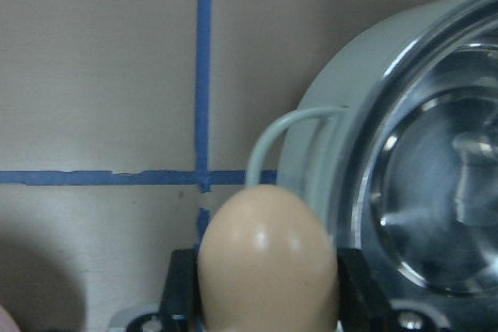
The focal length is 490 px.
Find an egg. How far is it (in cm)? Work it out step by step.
Pixel: (268, 261)
Edge pixels: (197, 271), (336, 271)
Apparent span = 336 − 197 = 139 px
True span ≈ 4.0 cm
Depth = focal length × true span / apparent span = 490 × 4.0 / 139 = 14.1 cm
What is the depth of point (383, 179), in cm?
31.8
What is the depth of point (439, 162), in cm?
32.4
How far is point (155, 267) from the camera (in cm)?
34.6
